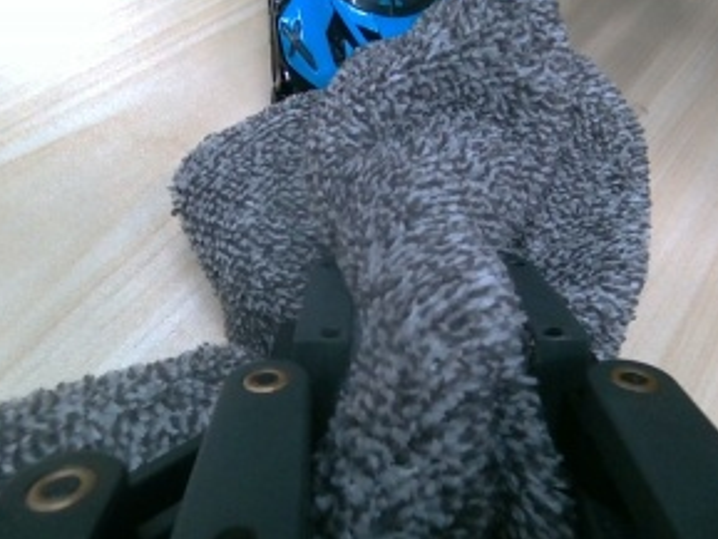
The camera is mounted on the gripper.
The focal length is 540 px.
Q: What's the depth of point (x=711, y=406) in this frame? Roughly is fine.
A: 5 in
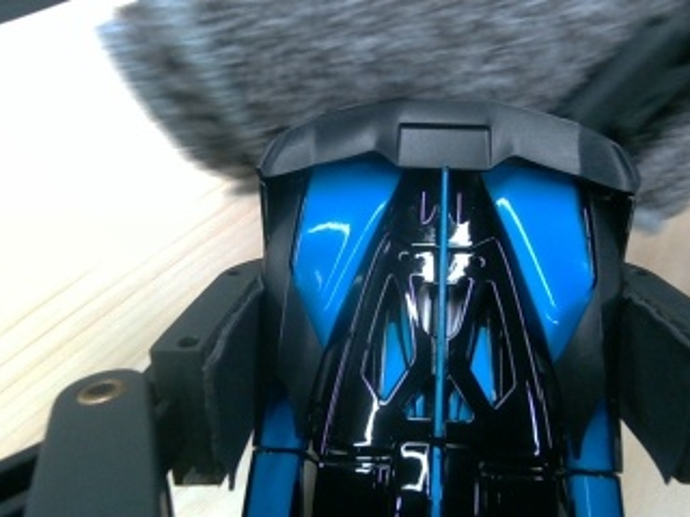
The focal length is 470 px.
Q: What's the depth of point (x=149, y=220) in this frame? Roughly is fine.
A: 10 in
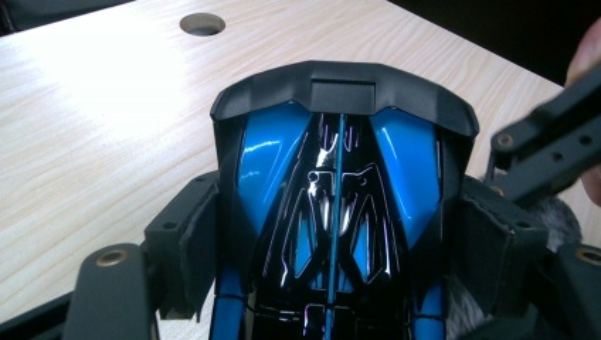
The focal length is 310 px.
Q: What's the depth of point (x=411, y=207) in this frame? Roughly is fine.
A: 3 in
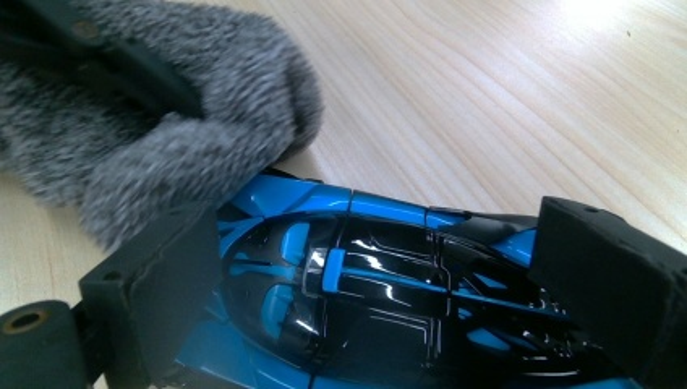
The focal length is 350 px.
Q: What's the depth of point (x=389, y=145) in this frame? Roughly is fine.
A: 6 in
